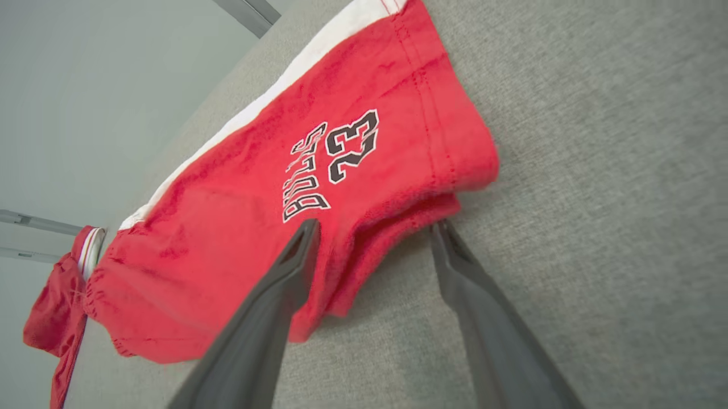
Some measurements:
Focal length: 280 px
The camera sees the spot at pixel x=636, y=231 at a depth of 7.5 centimeters.
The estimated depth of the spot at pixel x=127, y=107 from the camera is 63.4 centimeters.
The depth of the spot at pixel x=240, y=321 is 6.6 centimeters.
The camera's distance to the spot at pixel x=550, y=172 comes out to 9.1 centimeters.
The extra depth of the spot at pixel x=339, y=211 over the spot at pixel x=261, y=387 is 5.3 centimeters.
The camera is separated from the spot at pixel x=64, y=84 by 55.7 centimeters.
